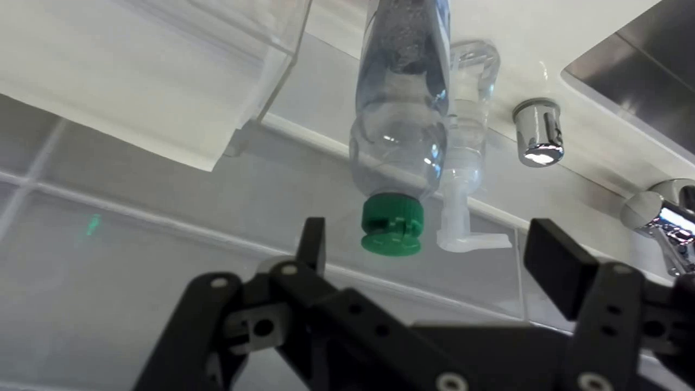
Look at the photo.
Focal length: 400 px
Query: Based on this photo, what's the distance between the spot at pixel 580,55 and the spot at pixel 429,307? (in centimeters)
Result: That's roughly 26.9 centimeters.
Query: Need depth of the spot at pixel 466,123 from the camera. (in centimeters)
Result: I'd estimate 35.0 centimeters.
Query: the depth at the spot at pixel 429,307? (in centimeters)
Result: Around 38.6 centimeters.
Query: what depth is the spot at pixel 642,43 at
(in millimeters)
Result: Looks like 352 millimeters.
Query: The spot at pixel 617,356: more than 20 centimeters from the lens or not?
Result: no
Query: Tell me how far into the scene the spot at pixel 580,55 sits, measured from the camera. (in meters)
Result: Close to 0.359 meters.
